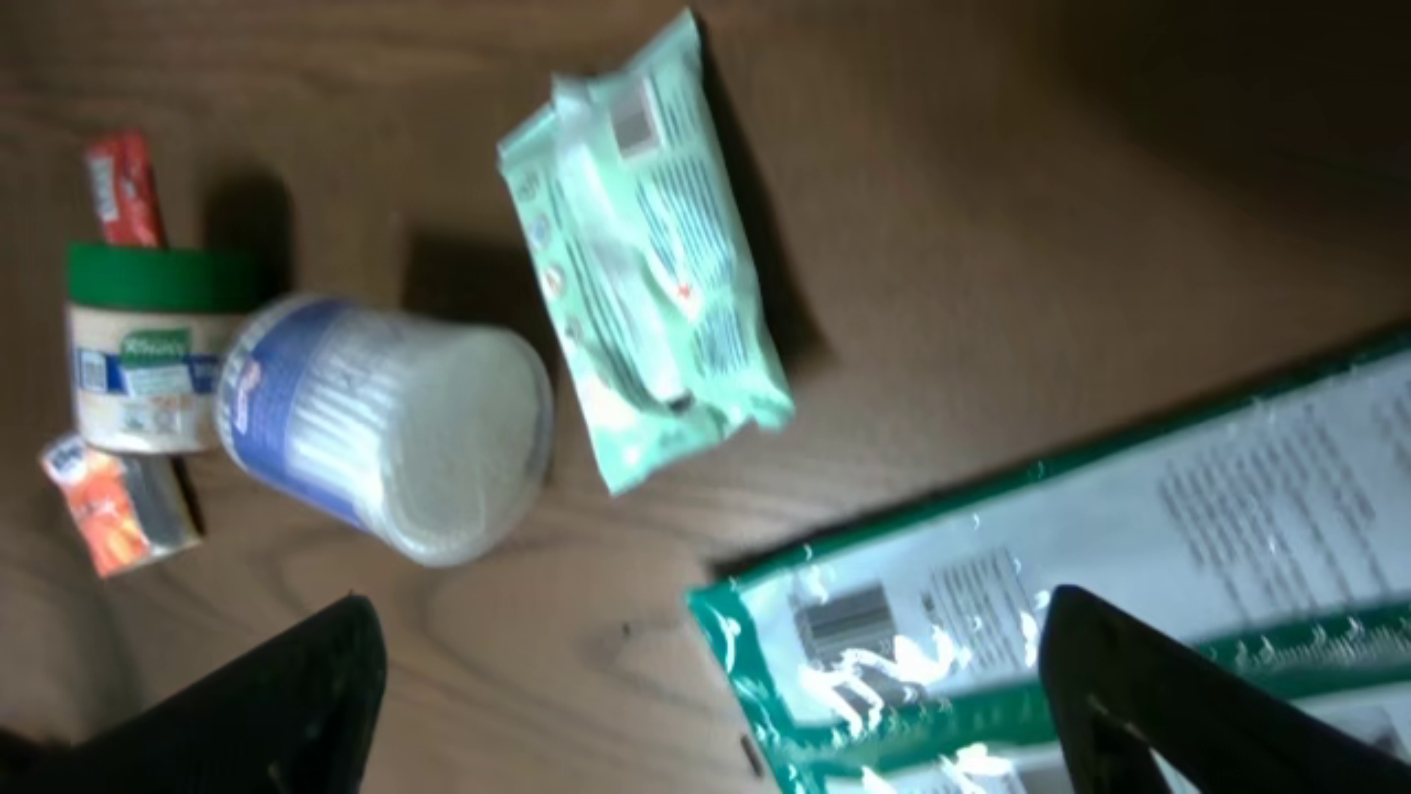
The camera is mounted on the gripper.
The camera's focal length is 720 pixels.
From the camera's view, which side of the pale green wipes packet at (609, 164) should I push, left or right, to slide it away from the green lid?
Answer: Left.
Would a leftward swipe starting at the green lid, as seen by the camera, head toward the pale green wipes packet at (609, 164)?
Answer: No.
